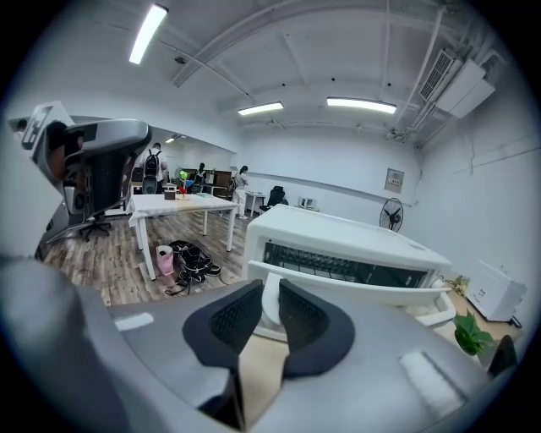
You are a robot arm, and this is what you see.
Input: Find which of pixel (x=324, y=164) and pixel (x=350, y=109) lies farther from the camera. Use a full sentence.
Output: Comparing pixel (x=350, y=109) and pixel (x=324, y=164), the more distant object is pixel (x=324, y=164).
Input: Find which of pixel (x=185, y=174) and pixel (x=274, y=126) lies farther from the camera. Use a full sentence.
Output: Comparing pixel (x=274, y=126) and pixel (x=185, y=174), the more distant object is pixel (x=274, y=126).
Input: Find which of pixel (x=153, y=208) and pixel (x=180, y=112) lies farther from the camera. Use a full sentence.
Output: Comparing pixel (x=180, y=112) and pixel (x=153, y=208), the more distant object is pixel (x=180, y=112).
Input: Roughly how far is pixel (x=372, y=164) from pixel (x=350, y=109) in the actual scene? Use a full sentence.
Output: The estimated distance from pixel (x=350, y=109) to pixel (x=372, y=164) is 149 centimeters.
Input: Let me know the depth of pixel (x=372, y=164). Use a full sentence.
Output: Pixel (x=372, y=164) has a depth from the camera of 269 centimeters.
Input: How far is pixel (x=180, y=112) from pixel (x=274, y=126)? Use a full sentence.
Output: Pixel (x=274, y=126) lies at a distance from pixel (x=180, y=112) of about 290 centimeters.
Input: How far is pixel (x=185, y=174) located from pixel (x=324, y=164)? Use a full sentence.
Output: A string stretched from pixel (x=185, y=174) to pixel (x=324, y=164) would measure 338 centimeters.
